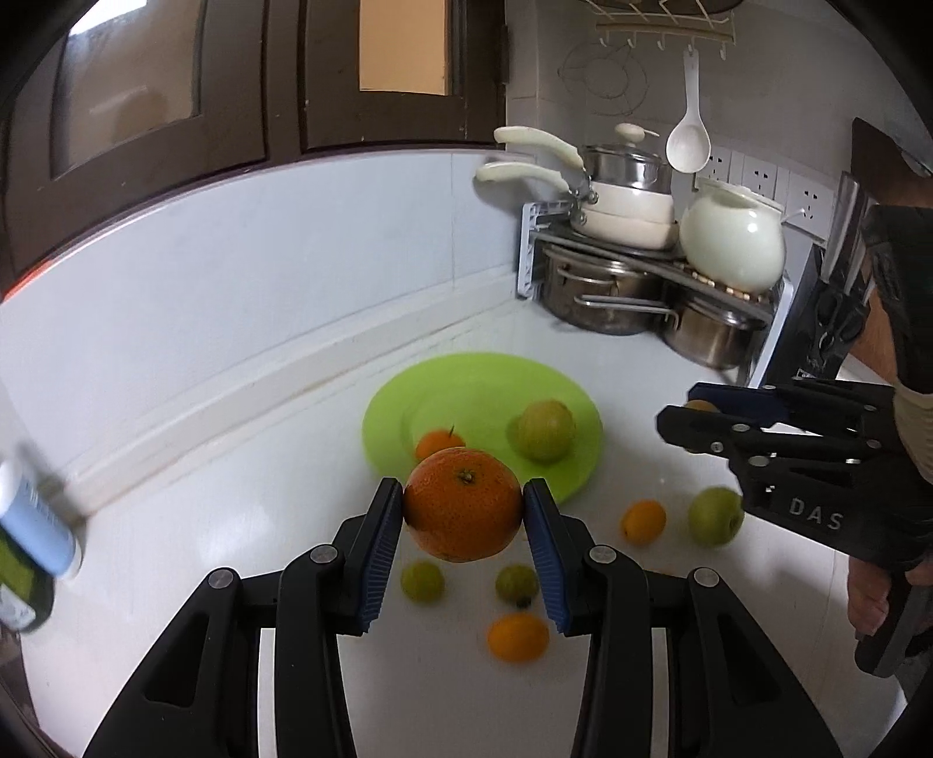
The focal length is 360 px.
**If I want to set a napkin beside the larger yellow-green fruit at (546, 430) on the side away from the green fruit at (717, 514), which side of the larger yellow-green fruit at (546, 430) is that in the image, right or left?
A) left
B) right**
A

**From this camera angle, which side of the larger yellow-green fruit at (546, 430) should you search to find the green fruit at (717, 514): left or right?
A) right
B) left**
A

